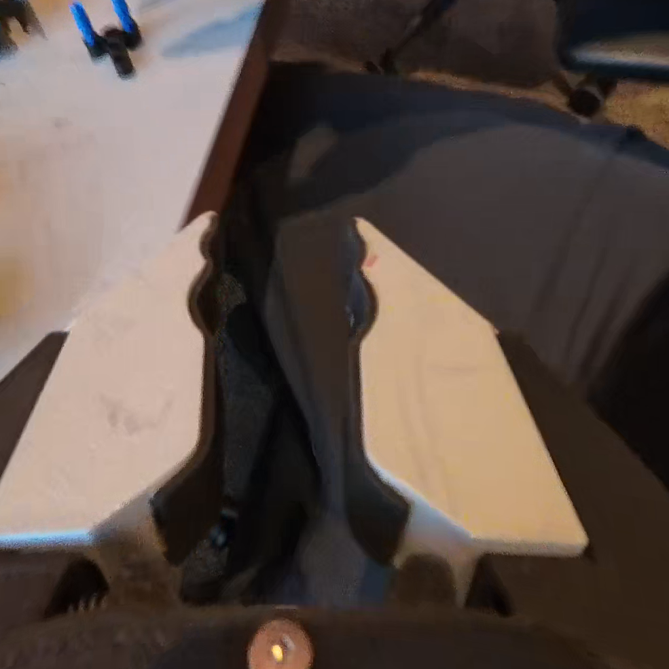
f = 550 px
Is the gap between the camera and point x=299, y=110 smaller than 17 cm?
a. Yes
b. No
b
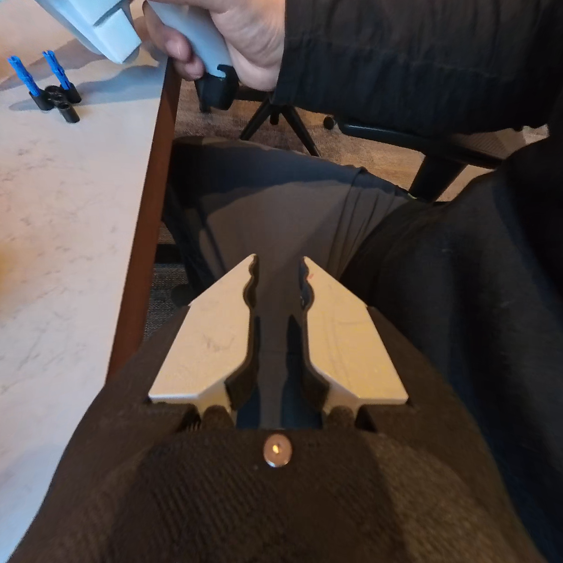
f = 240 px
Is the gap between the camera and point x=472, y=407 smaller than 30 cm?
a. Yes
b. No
a
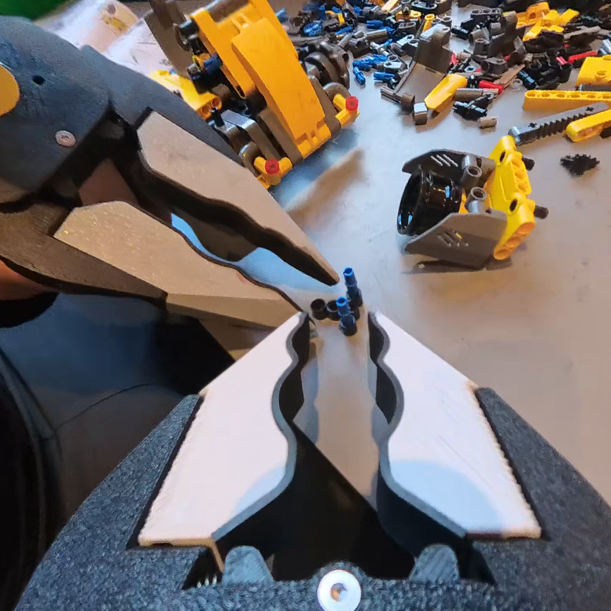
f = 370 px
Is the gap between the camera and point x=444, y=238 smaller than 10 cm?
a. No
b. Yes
a
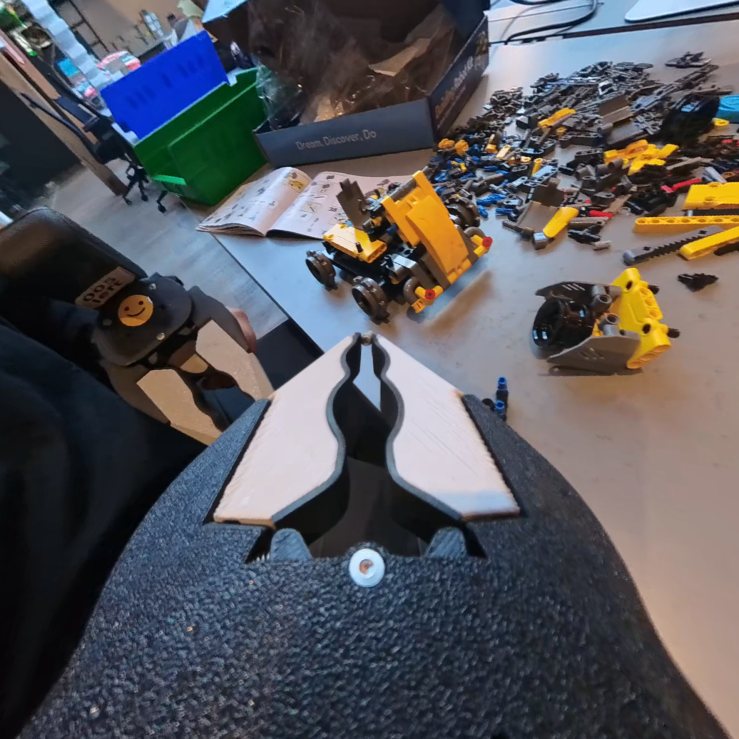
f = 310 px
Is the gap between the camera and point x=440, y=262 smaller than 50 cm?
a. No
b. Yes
b
